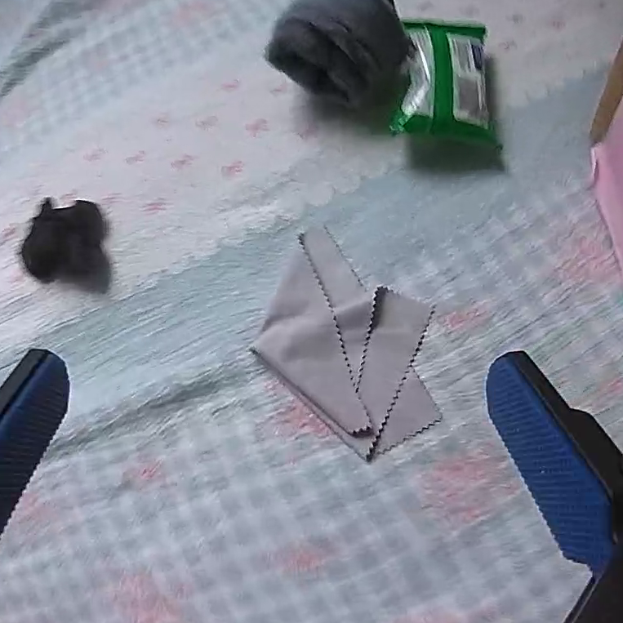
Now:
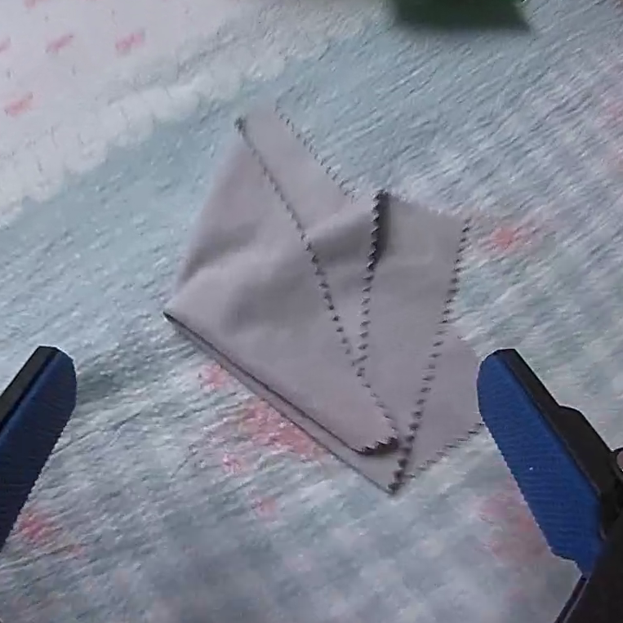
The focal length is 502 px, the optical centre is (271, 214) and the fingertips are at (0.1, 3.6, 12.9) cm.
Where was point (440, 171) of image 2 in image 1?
[421, 274]
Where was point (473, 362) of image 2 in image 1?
[424, 391]
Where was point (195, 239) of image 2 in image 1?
[271, 307]
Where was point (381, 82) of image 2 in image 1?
[393, 211]
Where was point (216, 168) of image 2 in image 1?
[286, 265]
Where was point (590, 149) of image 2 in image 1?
[531, 260]
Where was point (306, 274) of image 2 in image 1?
[331, 332]
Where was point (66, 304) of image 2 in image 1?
[190, 338]
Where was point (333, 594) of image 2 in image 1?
[328, 517]
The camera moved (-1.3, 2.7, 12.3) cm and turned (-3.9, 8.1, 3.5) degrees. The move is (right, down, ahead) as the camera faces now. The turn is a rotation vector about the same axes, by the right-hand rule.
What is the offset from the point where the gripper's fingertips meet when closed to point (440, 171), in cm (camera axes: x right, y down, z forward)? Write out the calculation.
Same point in image 1: (421, 274)
Lens distortion: small
With the camera's turn undone = (421, 274) rotated by (3.9, -8.1, -3.5) degrees = (348, 231)
Disparity in x = 348 - 440 = -92 px
Pixels from centre = 348 - 271 = 77 px
Depth = (focal length * move right - pixels from centre * move ahead) / disparity = (502 * (-1.3) - 77 * 12.3) / (-92) = (-652.6 - 947.1) / (-92) = -1599.7 / (-92) = 17.4 cm
Right of the camera ~ 6.1 cm
Down from the camera ~ -1.6 cm
From the fingertips = (right, down, depth) - fingertips = (6.1, -1.6, 17.4) - (0.1, 3.6, 12.9) = (6.0, -5.2, 4.5) cm
Is that point where the fingertips would close? no
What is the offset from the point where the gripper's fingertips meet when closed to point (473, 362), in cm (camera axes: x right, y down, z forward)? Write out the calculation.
Same point in image 1: (424, 391)
Lens distortion: noticeable, but triangulation still works here
With the camera's turn undone = (424, 391) rotated by (3.9, -8.1, -3.5) degrees = (356, 341)
Disparity in x = 356 - 473 = -117 px
Pixels from centre = 356 - 271 = 85 px
Depth = (focal length * move right - pixels from centre * move ahead) / disparity = (502 * (-1.3) - 85 * 12.3) / (-117) = (-652.6 - 1045.5) / (-117) = -1698.1 / (-117) = 14.5 cm
Right of the camera ~ 6.4 cm
Down from the camera ~ 4.7 cm
From the fingertips = (right, down, depth) - fingertips = (6.4, 4.7, 14.5) - (0.1, 3.6, 12.9) = (6.3, 1.1, 1.6) cm
Is that point where the fingertips would close? no
